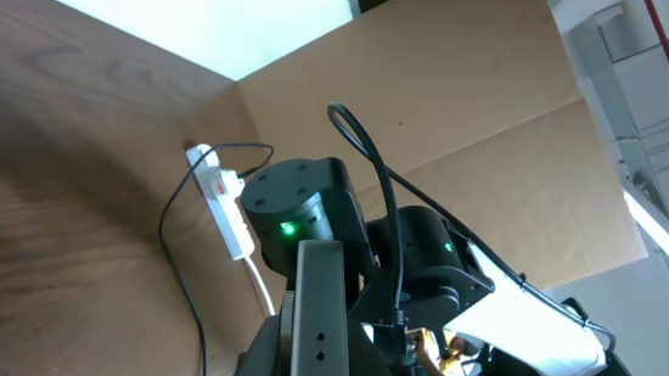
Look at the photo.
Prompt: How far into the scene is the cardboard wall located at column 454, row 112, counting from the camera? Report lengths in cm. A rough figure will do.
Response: I'd say 99 cm.

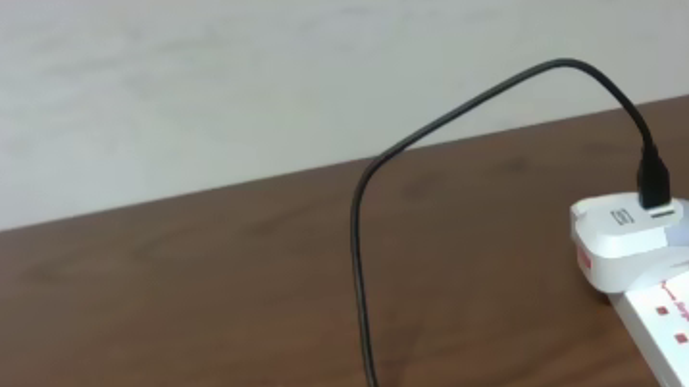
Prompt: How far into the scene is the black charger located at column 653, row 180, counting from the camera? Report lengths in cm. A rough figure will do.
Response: I'd say 32 cm.

